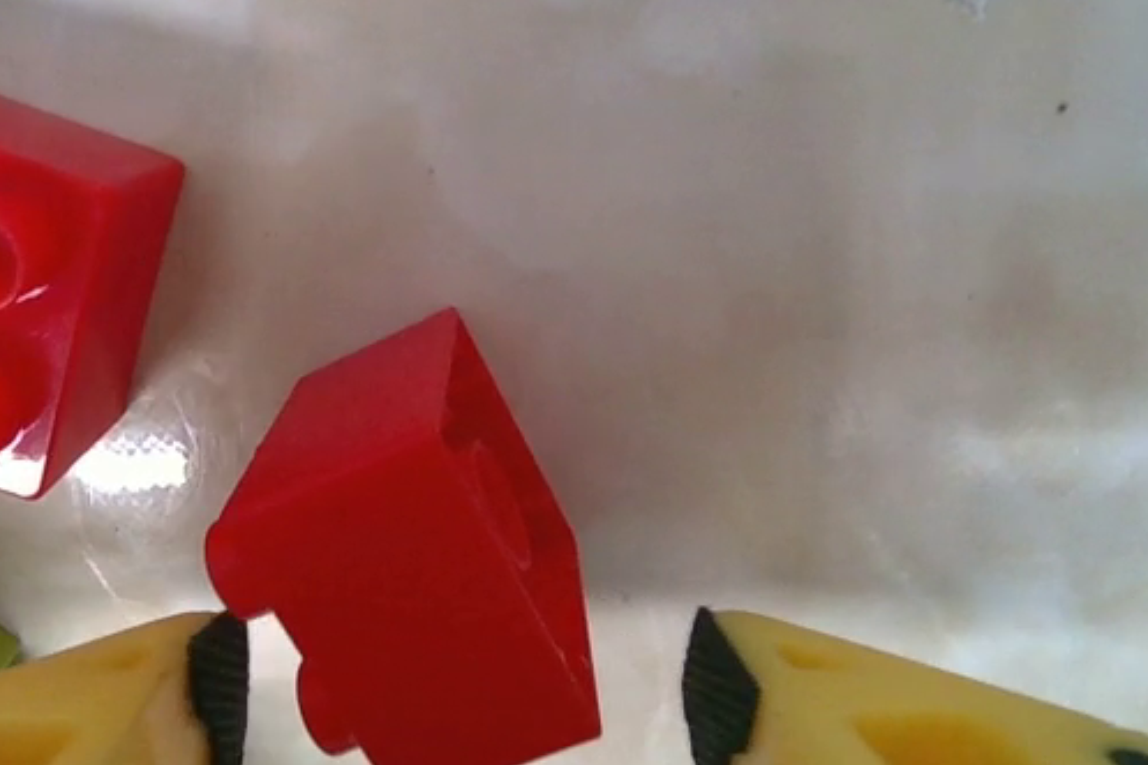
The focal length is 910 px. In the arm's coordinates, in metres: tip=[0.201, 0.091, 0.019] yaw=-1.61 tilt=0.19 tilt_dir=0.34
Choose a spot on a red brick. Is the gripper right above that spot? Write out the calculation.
Red brick: pixel (403, 558)
Going straight down, the gripper lands at: (466, 656)
Offset right in the picture ≈ -0.004 m
Offset up in the picture ≈ 0.021 m
Picture right, in the arm's axes = (cos(yaw), sin(yaw)) = (cos(-1.61), sin(-1.61)) = (-0.039, -0.999)
Picture up, in the arm's axes = (-sin(yaw), cos(yaw)) = (0.999, -0.039)
Move = offset right × picture right + offset up × picture up = -0.004 × (-0.039, -0.999) + 0.021 × (0.999, -0.039) = (0.021, 0.003) m
Goal = tip + move = (0.201, 0.091) + (0.021, 0.003) = (0.222, 0.094) m
Length of the move = √(0.021² + 0.003²) = 0.021 m
Lined up (within 0.02 m)? 0.021 ≥ 0.02, so no
